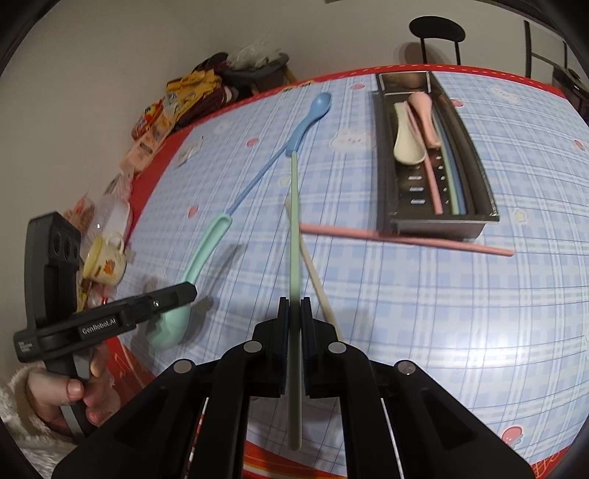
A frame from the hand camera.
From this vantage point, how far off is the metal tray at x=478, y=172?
14.2 cm.
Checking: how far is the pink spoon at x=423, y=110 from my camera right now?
22.9 cm.
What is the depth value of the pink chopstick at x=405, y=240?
18.5 cm.
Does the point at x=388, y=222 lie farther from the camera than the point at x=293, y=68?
Nope.
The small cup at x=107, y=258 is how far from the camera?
34.7 cm.
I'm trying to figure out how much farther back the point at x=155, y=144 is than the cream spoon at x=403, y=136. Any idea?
44.8 cm.
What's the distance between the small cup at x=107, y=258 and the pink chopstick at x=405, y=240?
50.8 cm.
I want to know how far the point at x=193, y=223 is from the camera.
33.9 cm.
